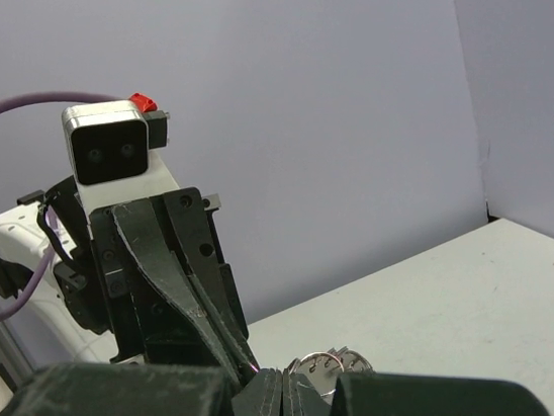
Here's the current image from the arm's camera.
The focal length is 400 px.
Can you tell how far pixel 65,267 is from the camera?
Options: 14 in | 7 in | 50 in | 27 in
14 in

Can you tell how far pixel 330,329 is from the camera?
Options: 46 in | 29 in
29 in

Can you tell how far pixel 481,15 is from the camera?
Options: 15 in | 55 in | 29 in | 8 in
29 in

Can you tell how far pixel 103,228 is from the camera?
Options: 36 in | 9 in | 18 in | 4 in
9 in

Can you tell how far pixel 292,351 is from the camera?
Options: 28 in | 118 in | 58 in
28 in

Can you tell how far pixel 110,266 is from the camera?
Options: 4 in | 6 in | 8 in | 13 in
8 in

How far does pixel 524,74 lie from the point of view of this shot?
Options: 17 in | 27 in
27 in

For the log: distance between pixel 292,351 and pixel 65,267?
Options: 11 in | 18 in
18 in

